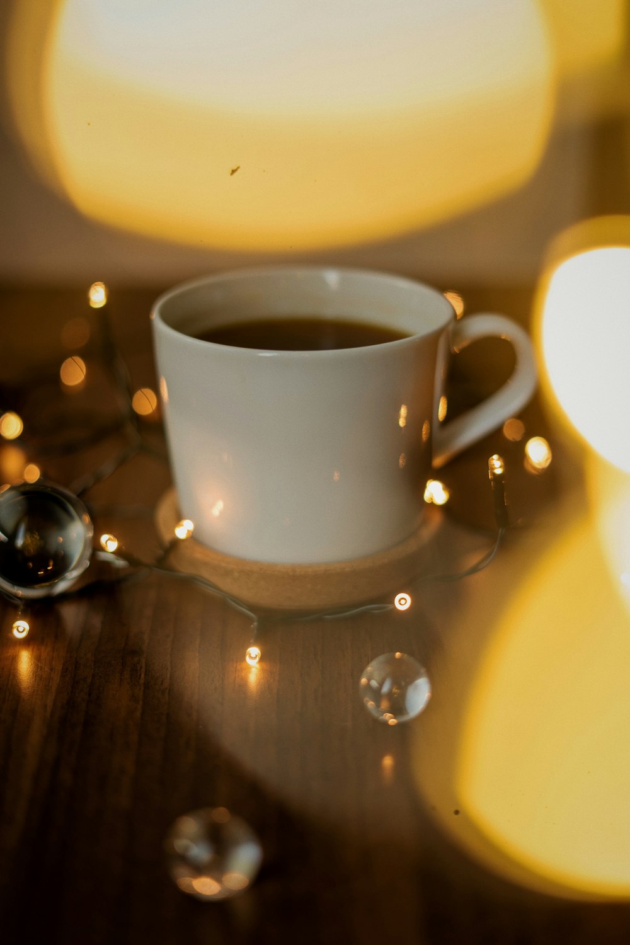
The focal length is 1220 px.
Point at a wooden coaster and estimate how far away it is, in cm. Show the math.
Pixel: (300, 576)
Opposite edges: (170, 562), (416, 574)
Size in pixels = sqrt((416 - 170)^2 + (574 - 562)^2) = 246 px
Actual size: about 7.3 cm
Depth = focal length * actual size / size in pixels = 1220 * 7.3 / 246 = 36.2 cm
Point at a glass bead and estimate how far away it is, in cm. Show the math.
Pixel: (213, 853)
Opposite edges: (168, 831), (255, 876)
Size in pixels = sqrt((255 - 168)^2 + (876 - 831)^2) = 98 px
Actual size: about 2.2 cm
Depth = focal length * actual size / size in pixels = 1220 * 2.2 / 98 = 27.4 cm
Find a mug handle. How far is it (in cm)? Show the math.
Pixel: (497, 400)
Opposite edges: (438, 468), (512, 322)
Size in pixels = sqrt((512 - 438)^2 + (468 - 322)^2) = 164 px
Actual size: about 5.2 cm
Depth = focal length * actual size / size in pixels = 1220 * 5.2 / 164 = 38.7 cm
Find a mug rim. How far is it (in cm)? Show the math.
Pixel: (300, 271)
Opposite edges: (153, 305), (450, 305)
Size in pixels = 450 - 153 = 297 px
Actual size: about 9.6 cm
Depth = focal length * actual size / size in pixels = 1220 * 9.6 / 297 = 39.4 cm
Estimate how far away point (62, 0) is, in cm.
46.5
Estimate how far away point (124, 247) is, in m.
0.514
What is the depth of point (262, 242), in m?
0.512
